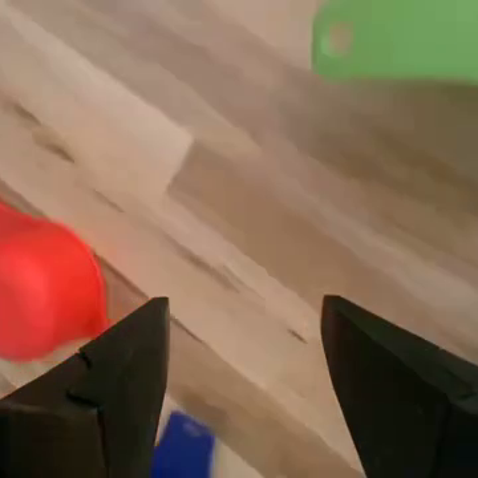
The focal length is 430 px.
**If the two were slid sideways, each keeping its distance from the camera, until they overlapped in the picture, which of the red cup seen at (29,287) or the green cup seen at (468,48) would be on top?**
the green cup

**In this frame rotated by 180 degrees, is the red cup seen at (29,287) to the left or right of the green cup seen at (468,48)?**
right

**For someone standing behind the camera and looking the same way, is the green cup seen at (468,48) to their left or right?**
right

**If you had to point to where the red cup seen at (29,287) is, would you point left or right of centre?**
left

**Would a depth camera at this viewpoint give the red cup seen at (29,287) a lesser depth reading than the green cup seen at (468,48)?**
no

